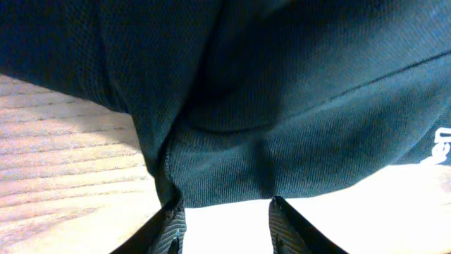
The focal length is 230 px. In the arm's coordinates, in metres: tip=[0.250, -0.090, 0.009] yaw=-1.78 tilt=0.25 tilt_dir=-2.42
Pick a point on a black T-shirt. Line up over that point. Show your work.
Black T-shirt: pixel (282, 94)
Spot straight below the gripper: (218, 177)
Error right in the picture: about 0.025 m
Error up in the picture: about 0.043 m
Picture right, in the arm's axes = (cos(yaw), sin(yaw)) = (cos(-1.78), sin(-1.78)) = (-0.208, -0.978)
Picture up, in the arm's axes = (-sin(yaw), cos(yaw)) = (0.978, -0.208)
Move = error right * picture right + error up * picture up = 0.025 * (-0.208, -0.978) + 0.043 * (0.978, -0.208) = (0.037, -0.033) m
New position = tip + move = (0.250, -0.090) + (0.037, -0.033) = (0.287, -0.123) m
Length of the move = sqrt(0.037^2 + (-0.033)^2) = 0.050 m
Already lined up (within 0.02 m)? 0.050 >= 0.02, so no
